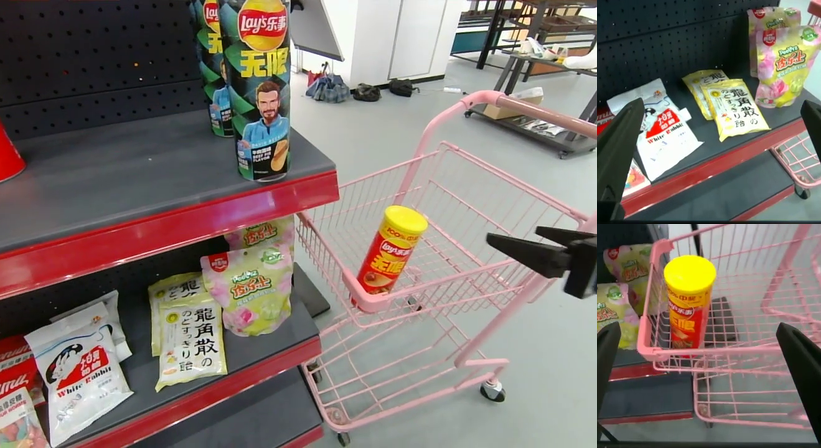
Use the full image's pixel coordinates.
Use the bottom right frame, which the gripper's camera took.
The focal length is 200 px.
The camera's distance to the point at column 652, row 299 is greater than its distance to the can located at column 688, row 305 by 128mm.
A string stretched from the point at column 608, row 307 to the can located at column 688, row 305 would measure 280mm.
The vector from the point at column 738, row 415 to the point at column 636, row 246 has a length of 784mm.
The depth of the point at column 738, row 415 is 925mm.
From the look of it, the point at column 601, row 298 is 459mm from the camera.
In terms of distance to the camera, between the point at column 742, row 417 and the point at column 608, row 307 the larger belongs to the point at column 742, row 417.
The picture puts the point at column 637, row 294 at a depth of 568mm.
